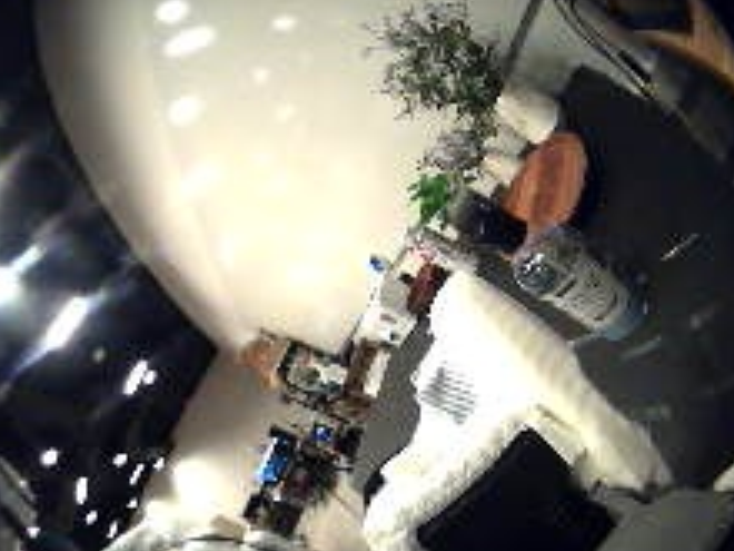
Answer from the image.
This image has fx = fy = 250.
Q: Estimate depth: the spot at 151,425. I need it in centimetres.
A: 347 cm
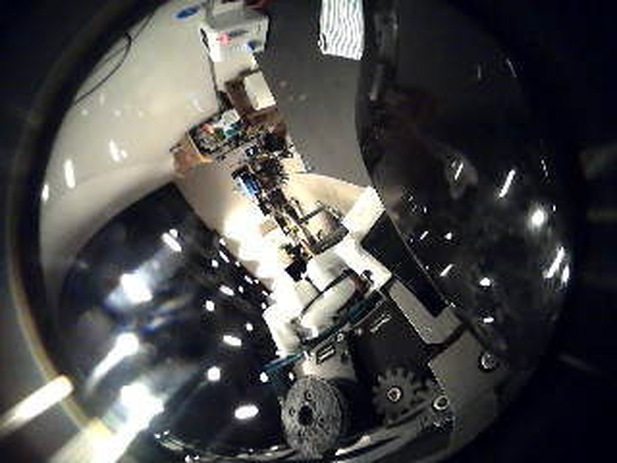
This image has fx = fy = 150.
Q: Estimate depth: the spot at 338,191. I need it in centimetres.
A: 215 cm
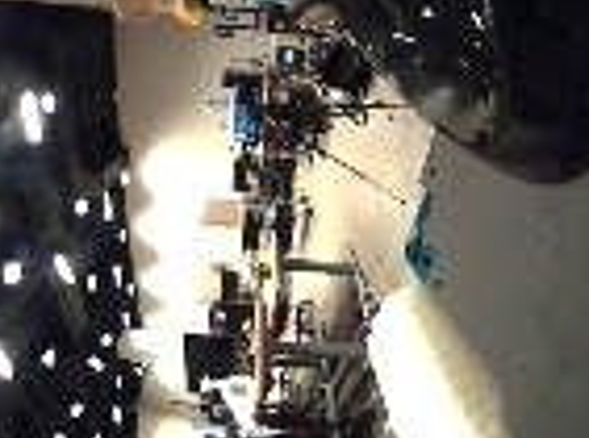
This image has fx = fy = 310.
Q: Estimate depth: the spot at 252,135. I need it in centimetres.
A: 462 cm
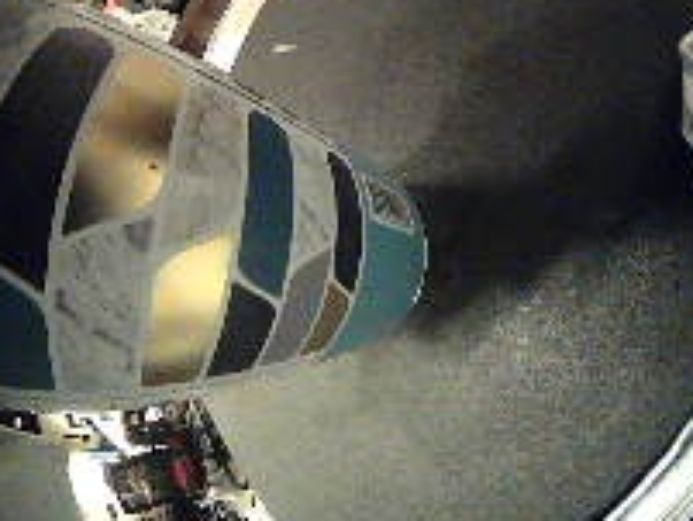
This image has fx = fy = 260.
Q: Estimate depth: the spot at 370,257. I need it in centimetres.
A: 8 cm
